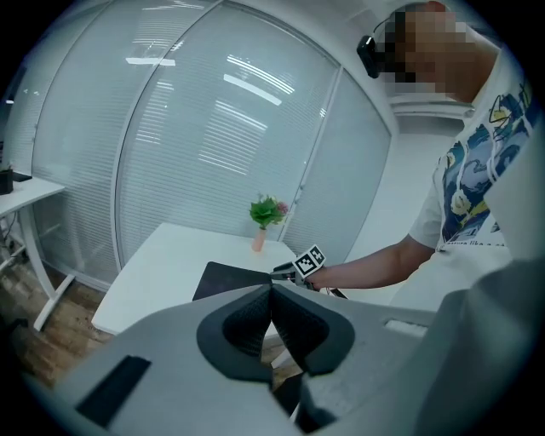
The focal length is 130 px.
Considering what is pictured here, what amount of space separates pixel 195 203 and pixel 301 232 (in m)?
0.814

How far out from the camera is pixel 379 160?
1.209 metres

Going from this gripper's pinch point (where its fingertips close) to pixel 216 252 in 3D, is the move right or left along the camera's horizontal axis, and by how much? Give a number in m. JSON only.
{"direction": "left", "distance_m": 0.269}

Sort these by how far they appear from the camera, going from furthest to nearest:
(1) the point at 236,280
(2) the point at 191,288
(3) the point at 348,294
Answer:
(3) the point at 348,294 > (1) the point at 236,280 > (2) the point at 191,288

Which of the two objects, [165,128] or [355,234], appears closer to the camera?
[165,128]

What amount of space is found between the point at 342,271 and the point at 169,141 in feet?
3.143

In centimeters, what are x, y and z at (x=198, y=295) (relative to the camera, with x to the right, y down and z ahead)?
(-22.1, 23.2, 31.9)

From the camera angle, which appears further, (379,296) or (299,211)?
(379,296)

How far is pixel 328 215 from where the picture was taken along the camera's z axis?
1.114m

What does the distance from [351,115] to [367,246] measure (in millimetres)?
1482

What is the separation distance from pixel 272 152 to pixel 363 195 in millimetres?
1139

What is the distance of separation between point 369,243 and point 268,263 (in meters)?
1.450

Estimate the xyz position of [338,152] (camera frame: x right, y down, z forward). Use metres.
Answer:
(0.555, -0.548, 0.947)

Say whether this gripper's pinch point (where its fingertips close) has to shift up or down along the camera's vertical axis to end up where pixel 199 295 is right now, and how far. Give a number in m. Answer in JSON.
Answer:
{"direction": "down", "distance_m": 0.180}

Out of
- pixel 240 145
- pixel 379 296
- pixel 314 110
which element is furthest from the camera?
pixel 379 296

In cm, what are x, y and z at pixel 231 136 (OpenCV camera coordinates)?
(-23.0, -45.1, 62.7)

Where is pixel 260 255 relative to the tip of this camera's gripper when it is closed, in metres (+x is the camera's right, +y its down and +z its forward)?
(-0.076, 0.152, 0.574)

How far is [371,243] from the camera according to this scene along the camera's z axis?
136.1 centimetres

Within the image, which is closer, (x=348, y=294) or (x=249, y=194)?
(x=249, y=194)

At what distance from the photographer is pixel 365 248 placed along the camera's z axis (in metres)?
1.402

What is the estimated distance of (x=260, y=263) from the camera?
0.607 meters

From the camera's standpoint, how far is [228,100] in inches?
21.51

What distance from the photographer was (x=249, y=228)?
0.846 metres

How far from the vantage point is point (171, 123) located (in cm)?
47.6

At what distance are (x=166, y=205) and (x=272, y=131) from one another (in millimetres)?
765

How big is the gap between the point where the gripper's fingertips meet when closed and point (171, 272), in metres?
0.439

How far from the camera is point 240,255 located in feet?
2.025
